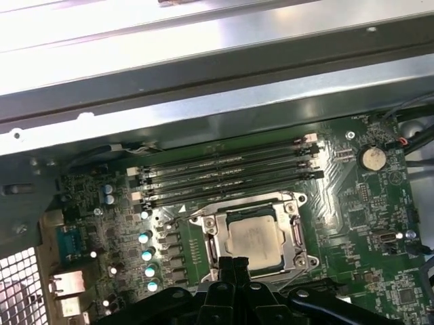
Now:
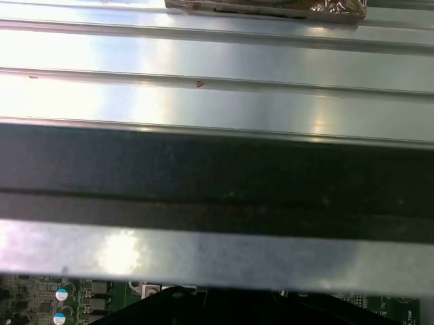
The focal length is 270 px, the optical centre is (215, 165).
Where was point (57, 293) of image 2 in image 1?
[139, 239]
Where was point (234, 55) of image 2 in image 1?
[223, 29]
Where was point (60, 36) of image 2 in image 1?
[79, 48]
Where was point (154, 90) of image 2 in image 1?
hidden
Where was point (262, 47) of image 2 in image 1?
[244, 16]
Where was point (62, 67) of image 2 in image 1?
[88, 72]
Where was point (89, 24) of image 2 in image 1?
[100, 32]
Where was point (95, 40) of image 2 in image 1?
[108, 44]
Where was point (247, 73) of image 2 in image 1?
[237, 40]
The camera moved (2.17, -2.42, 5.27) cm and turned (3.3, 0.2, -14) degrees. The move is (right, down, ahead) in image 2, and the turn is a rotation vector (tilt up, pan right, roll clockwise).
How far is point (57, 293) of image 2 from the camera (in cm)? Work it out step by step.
In image 1: (139, 239)
Lens distortion: small
Corrected for the turn = (139, 239) rotated by (-3.3, -0.2, 14) degrees = (119, 235)
Parallax in x = 119 - 57 = 62 px
Pixels from centre = 119 - 215 = -96 px
Depth = (focal length * move right - pixels from centre * move ahead) / parallax = (270 * 2.17 - (-96) * 5.27) / 62 = (585.9 - (-505.92)) / 62 = 1091.82 / 62 = 17.6 cm
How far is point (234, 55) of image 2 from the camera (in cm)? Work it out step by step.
In image 1: (223, 29)
Lens distortion: small
Corrected for the turn = (223, 29) rotated by (-3.3, -0.2, 14) degrees = (252, 53)
Parallax in x = 252 - 234 = 18 px
Pixels from centre = 252 - 215 = 37 px
Depth = (focal length * move right - pixels from centre * move ahead) / parallax = (270 * 2.17 - 37 * 5.27) / 18 = (585.9 - 194.99) / 18 = 390.91 / 18 = 21.7 cm
